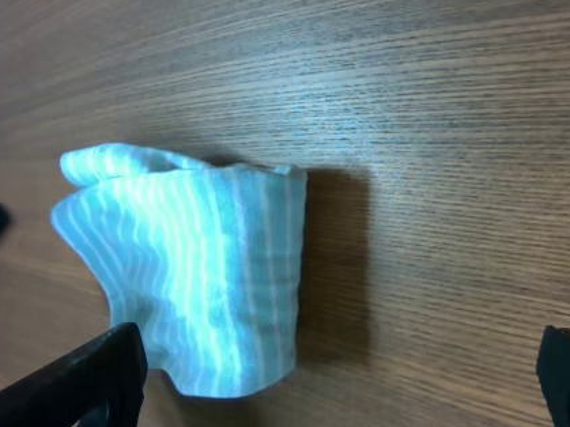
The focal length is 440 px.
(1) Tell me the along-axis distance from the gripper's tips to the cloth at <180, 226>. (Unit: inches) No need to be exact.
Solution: Approximately 3 inches.
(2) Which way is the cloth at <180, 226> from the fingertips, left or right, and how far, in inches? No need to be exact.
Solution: 3 inches left.
